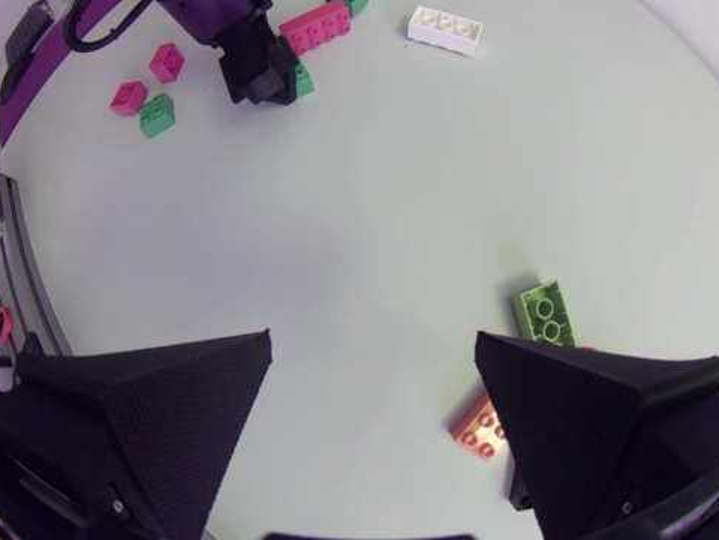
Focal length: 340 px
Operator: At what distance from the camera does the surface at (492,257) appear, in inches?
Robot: 9.0 inches
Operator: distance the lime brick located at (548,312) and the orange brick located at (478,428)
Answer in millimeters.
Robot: 89 millimeters
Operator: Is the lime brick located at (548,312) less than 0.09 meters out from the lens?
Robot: No
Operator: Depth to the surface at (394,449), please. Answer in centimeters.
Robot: 21.5 centimeters
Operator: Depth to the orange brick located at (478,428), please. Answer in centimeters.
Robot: 19.5 centimeters
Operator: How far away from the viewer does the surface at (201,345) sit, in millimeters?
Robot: 79 millimeters
